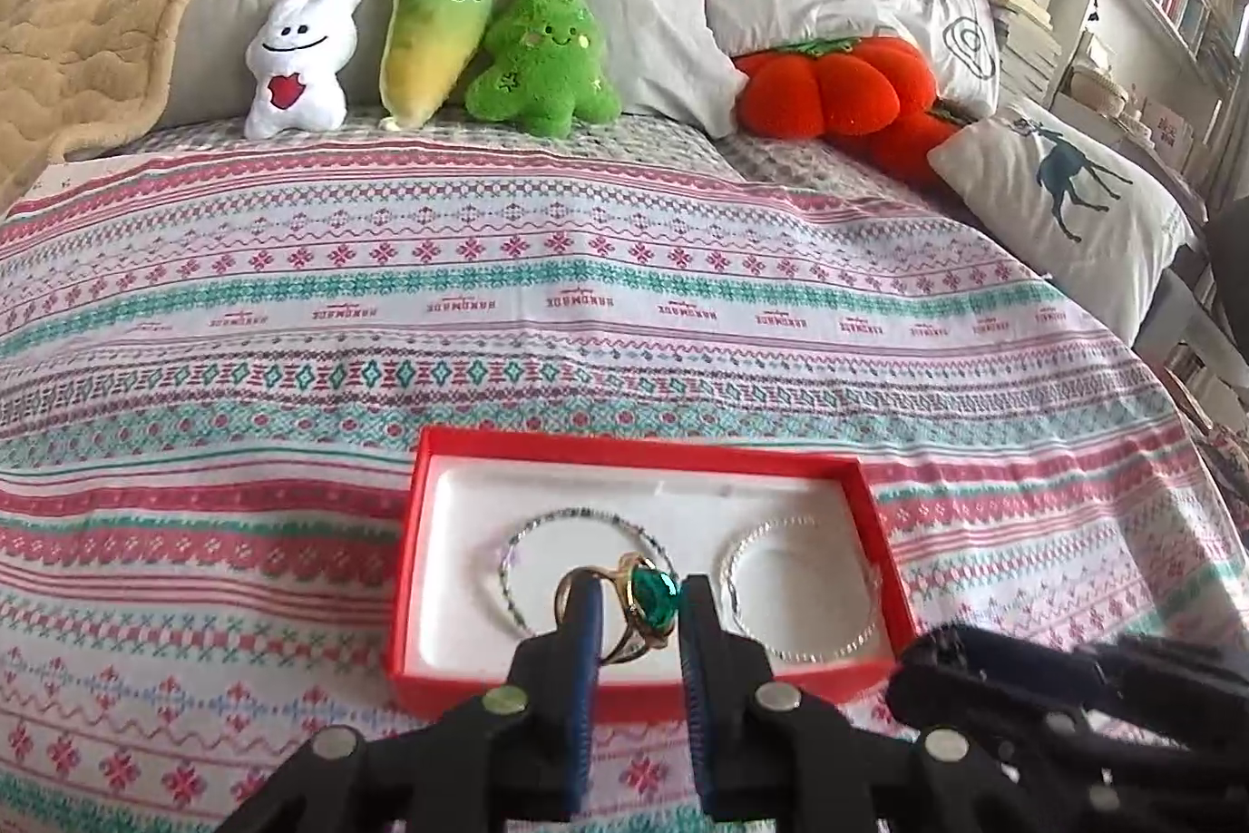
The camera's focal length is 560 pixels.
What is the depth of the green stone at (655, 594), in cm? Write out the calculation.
Actual size ≈ 1.4 cm
Edge pixels: (655, 569), (655, 629)
Apparent size = 629 - 569 = 60 px
Depth = focal length · actual size / apparent size = 560 · 1.4 / 60 = 13.1 cm
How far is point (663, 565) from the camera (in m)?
0.199
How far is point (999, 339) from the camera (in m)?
0.403
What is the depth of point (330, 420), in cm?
22.8
